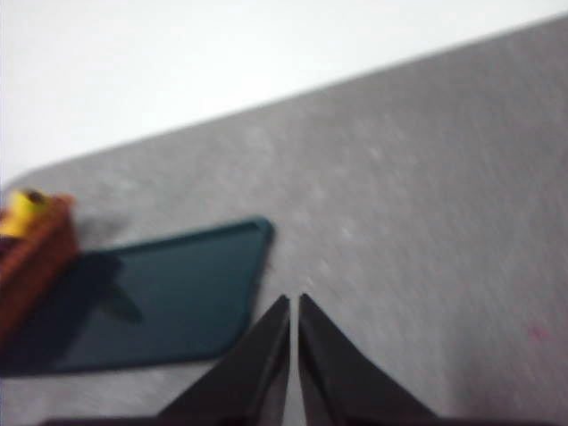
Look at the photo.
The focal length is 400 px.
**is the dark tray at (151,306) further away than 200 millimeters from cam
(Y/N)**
Y

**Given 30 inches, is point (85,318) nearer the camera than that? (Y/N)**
Y

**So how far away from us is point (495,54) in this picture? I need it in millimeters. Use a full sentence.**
From where the picture was taken, point (495,54) is about 557 millimeters away.

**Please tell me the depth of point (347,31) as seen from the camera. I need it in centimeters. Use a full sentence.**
The distance from the camera to point (347,31) is 64.0 centimeters.

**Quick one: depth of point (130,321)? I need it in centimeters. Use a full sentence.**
Point (130,321) has a depth from the camera of 36.0 centimeters.

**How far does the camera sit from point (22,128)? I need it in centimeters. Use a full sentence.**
The range from the camera to point (22,128) is 85.8 centimeters.

